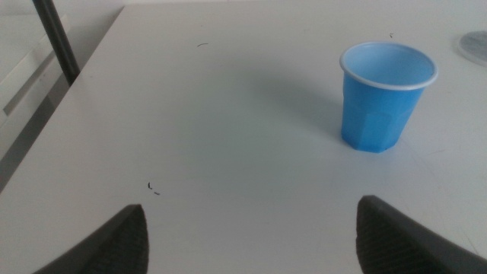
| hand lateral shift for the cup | right 12.4cm |
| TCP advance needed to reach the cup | 20.1cm |
